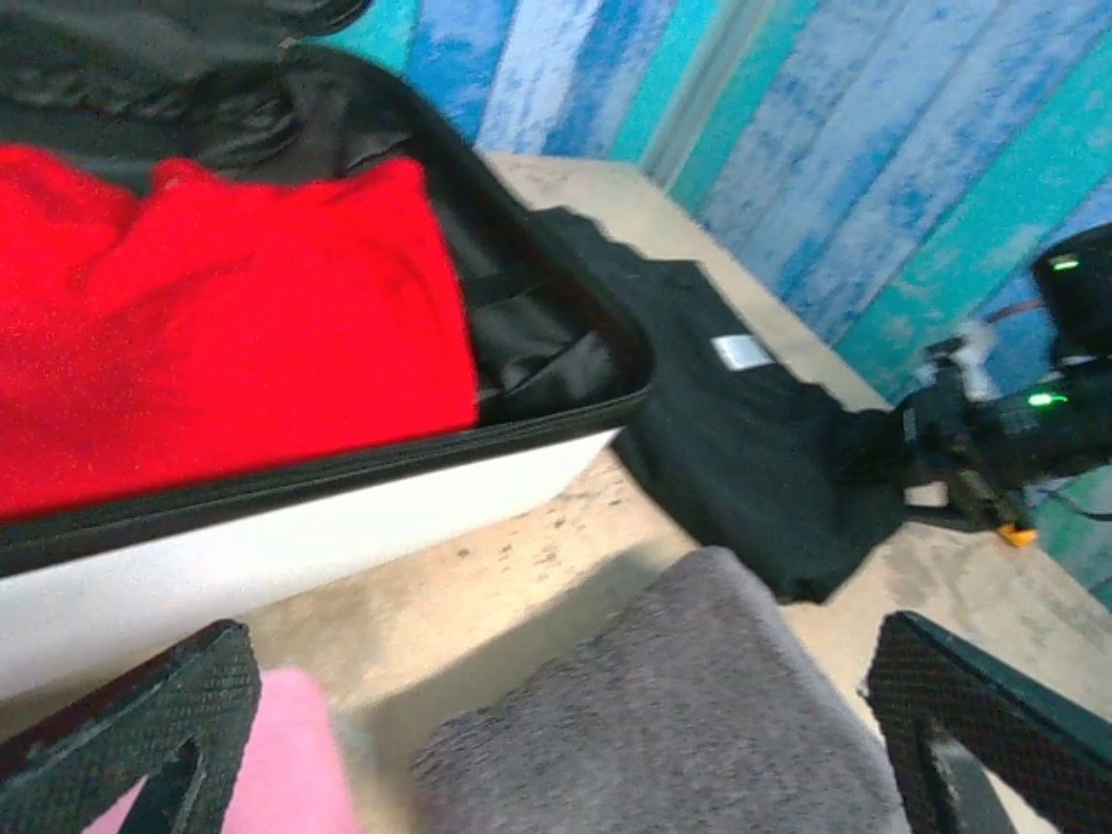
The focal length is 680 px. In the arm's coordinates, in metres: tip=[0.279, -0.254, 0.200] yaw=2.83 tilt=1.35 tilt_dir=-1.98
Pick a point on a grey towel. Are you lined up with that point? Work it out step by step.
Grey towel: at (661, 695)
Where the gripper would land, going straight down: below the image
Error right in the image ≈ 0.099 m
Error up in the image ≈ 0.077 m
Image right, in the arm's axes = (cos(yaw), sin(yaw)) = (cos(2.83), sin(2.83)) = (-0.952, 0.307)
Image up, in the arm's axes = (-sin(yaw), cos(yaw)) = (-0.307, -0.952)
Move = error right × image right + error up × image up = 0.099 × (-0.952, 0.307) + 0.077 × (-0.307, -0.952) = (-0.118, -0.043) m
Target = tip + move = (0.279, -0.254) + (-0.118, -0.043) = (0.161, -0.297) m
Distance to move = √((-0.118)² + (-0.043)²) = 0.126 m
Lined up (within 0.02 m)? 0.126 ≥ 0.02, so no
